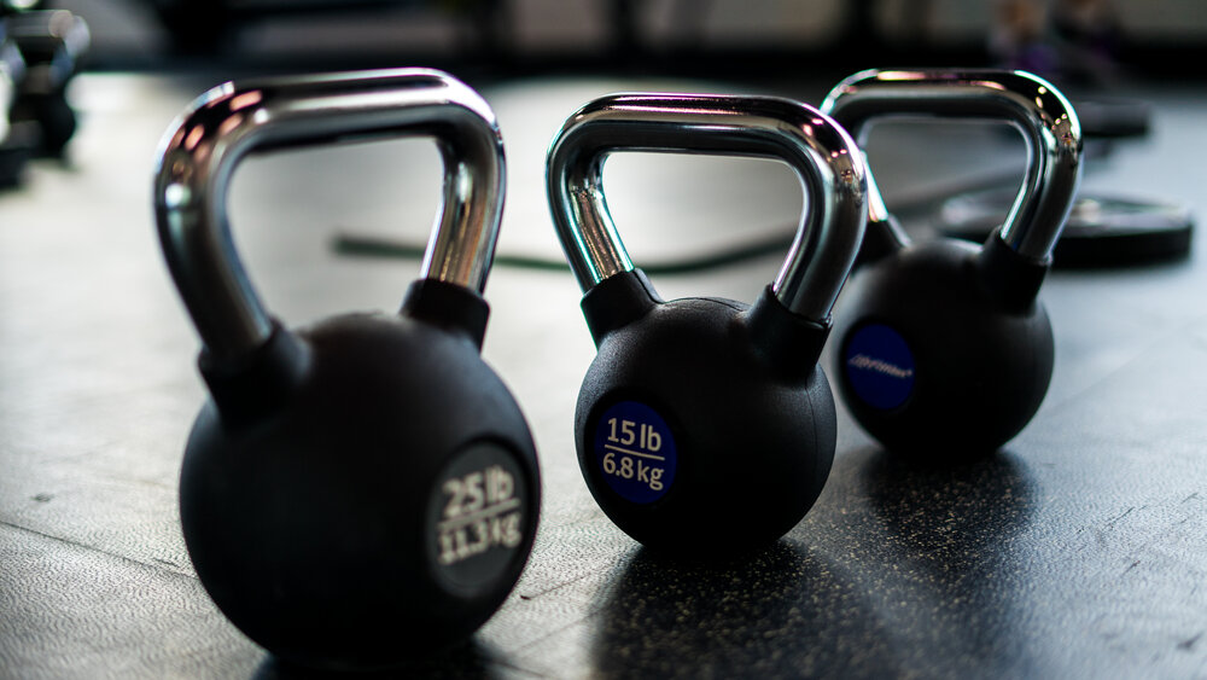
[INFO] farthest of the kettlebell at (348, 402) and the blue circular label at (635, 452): The blue circular label.
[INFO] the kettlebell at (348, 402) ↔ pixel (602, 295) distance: 21.1 cm.
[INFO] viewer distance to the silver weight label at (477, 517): 81.0 cm.
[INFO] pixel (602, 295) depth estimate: 96.3 cm.
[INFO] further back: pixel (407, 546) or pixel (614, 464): Pixel (614, 464).
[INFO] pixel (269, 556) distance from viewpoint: 78.9 cm.
